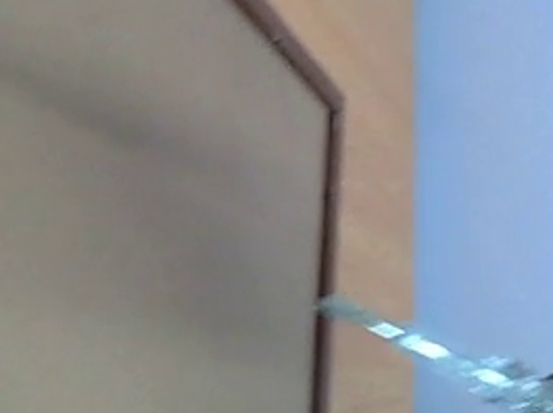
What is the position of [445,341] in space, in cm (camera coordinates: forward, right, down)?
(81.0, 16.2, 13.0)

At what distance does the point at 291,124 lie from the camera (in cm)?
52.0

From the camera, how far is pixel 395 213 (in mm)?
749

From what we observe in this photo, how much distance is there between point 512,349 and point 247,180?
17.04 inches

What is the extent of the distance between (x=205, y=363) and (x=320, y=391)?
0.499 feet

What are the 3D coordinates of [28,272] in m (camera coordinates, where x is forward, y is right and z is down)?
(0.285, -0.088, 0.023)

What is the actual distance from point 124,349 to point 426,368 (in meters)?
0.524

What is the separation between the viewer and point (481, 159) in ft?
2.762

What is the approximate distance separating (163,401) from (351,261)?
0.286 m

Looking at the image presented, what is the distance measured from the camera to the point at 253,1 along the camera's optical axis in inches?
18.43

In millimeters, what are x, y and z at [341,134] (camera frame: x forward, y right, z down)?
(595, 46, -52)

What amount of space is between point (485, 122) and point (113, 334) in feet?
1.982

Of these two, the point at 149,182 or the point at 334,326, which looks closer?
the point at 149,182

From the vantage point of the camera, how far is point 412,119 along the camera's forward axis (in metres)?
0.826

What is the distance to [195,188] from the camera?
40.1 centimetres

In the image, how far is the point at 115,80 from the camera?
0.342m

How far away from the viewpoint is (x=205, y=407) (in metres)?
0.398

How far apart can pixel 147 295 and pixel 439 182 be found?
0.546m

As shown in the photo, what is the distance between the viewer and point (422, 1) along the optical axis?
913mm
